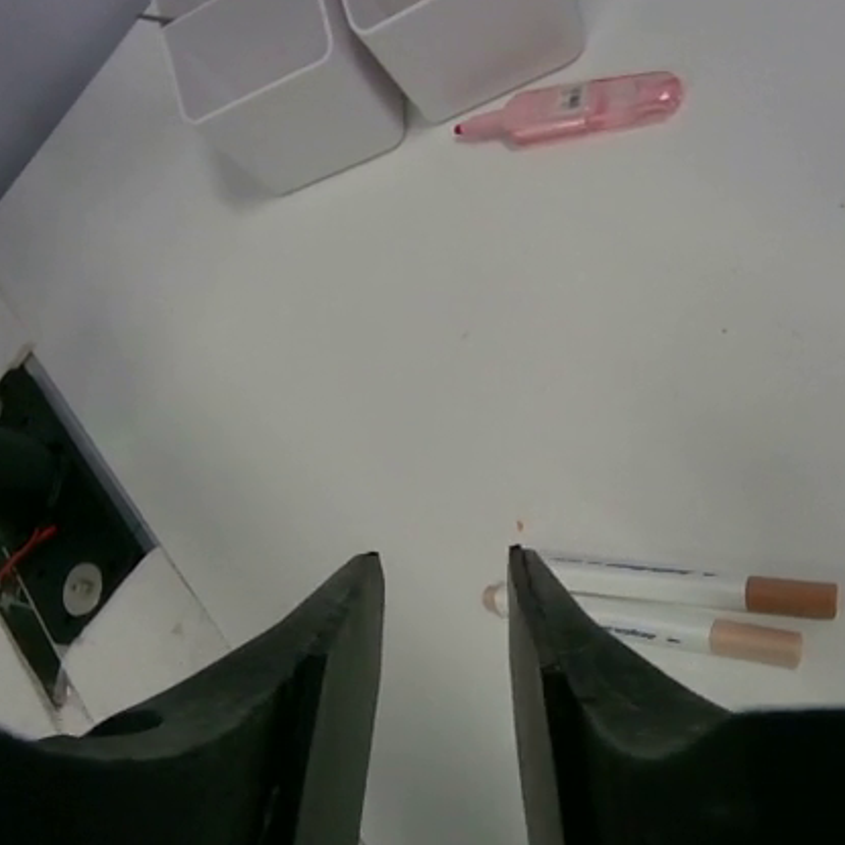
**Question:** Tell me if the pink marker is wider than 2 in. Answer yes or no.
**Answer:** no

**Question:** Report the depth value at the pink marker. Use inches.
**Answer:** 14.5 in

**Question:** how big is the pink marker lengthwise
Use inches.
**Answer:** 4.6 in

